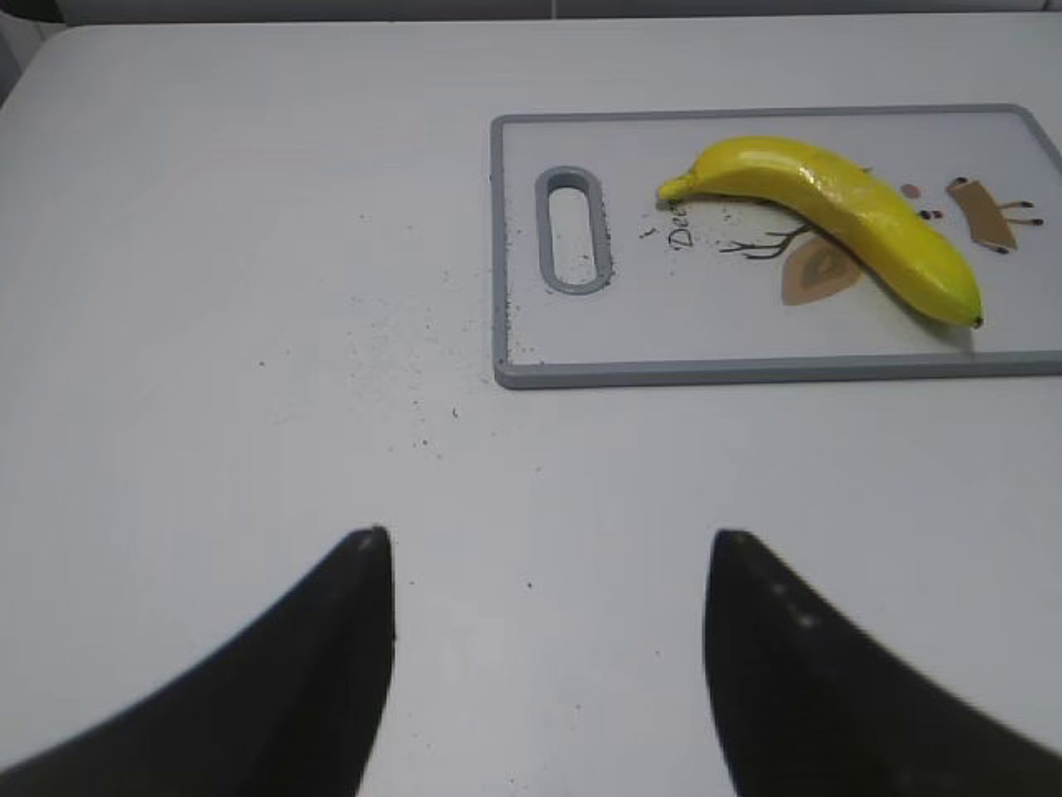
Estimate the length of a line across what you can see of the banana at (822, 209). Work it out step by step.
Actual size ≈ 16.0 cm
Endpoints: (701, 156), (973, 275)
Apparent size = sqrt((973 - 701)^2 + (275 - 156)^2) = 297 px
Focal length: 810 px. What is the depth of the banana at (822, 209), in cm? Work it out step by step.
Depth = focal length * actual size / apparent size = 810 * 16.0 / 297 = 43.6 cm
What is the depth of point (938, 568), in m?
0.348
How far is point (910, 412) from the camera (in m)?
0.398
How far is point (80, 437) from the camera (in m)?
0.405
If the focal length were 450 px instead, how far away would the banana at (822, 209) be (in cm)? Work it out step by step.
Depth = focal length * actual size / apparent size = 450 * 16.0 / 297 = 24.2 cm
